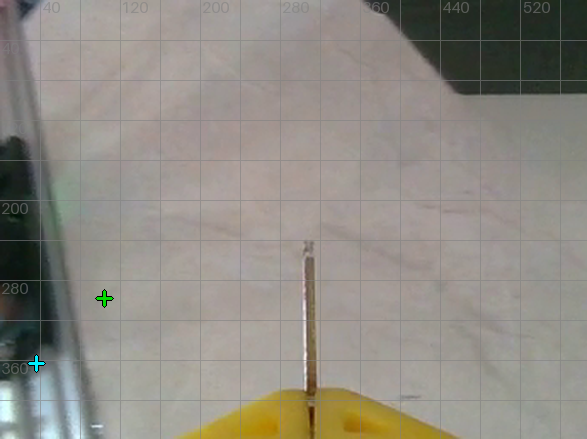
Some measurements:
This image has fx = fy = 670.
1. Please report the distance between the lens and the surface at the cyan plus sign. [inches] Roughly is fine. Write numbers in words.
seventeen inches
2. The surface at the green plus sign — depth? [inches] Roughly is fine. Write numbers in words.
sixteen inches
